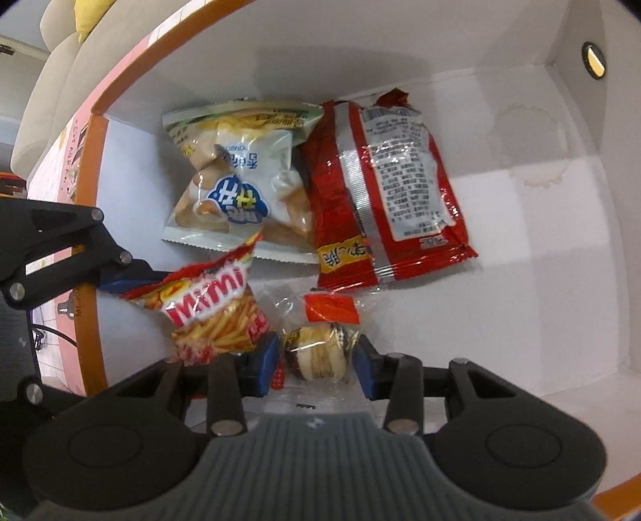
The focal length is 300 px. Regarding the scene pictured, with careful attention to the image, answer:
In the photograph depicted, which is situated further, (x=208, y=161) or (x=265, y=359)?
(x=208, y=161)

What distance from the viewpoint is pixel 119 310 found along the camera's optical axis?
144mm

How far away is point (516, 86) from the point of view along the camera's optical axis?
0.442ft

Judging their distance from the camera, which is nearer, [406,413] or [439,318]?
[406,413]

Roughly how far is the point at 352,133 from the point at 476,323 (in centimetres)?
12.7

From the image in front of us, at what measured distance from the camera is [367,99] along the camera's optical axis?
17.0 centimetres

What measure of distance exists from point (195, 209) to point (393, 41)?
0.495 ft

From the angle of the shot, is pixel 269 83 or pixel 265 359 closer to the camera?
pixel 265 359

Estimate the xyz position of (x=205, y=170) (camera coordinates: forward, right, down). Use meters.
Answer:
(0.157, -0.064, -0.057)

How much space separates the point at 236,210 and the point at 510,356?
0.178m

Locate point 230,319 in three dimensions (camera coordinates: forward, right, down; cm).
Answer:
(13.8, -4.1, 2.3)

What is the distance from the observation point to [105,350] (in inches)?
5.13

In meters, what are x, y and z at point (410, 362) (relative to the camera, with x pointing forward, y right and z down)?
(0.091, 0.030, 0.030)

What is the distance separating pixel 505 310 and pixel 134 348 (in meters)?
0.214

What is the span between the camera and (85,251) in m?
0.106

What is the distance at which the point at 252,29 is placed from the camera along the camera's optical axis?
0.351ft

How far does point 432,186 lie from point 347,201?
47mm

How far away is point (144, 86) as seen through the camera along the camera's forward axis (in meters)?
0.125

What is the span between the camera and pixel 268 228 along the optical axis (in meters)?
0.175

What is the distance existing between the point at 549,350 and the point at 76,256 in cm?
25.0

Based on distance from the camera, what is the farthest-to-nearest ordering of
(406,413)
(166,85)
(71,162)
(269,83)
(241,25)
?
1. (71,162)
2. (269,83)
3. (166,85)
4. (241,25)
5. (406,413)

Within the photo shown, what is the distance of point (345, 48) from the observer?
12.9 centimetres

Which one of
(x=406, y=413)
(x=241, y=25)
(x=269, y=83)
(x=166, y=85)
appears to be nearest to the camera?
(x=406, y=413)
